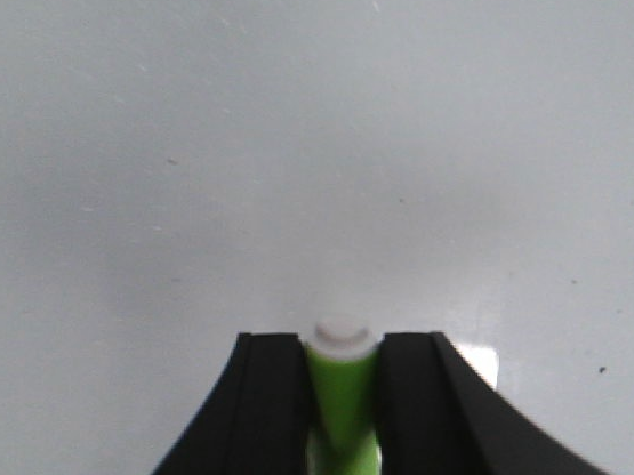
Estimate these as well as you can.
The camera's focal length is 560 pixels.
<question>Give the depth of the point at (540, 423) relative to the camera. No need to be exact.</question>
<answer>19 centimetres, roughly.</answer>
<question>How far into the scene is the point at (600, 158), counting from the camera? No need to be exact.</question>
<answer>Close to 18 centimetres.</answer>
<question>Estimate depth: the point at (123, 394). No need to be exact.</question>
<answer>Approximately 19 centimetres.</answer>
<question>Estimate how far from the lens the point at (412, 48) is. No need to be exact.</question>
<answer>Maybe 17 centimetres.</answer>
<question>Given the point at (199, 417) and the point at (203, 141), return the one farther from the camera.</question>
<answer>My answer is the point at (203, 141).</answer>
